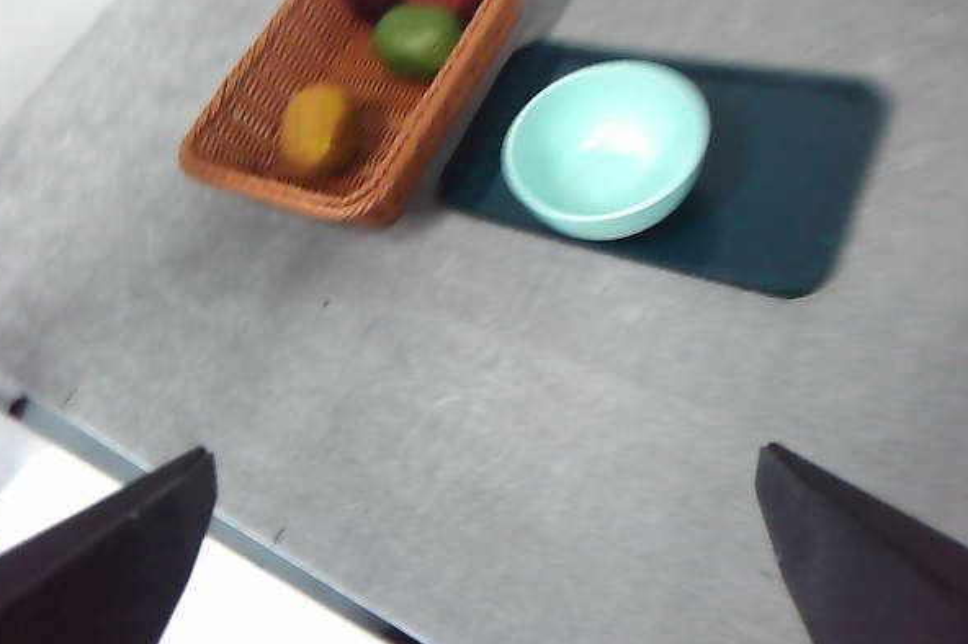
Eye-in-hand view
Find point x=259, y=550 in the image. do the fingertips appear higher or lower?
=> Higher.
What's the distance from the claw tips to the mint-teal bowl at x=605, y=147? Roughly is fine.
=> About 40cm.
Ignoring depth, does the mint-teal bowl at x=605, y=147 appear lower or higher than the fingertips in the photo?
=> Higher.
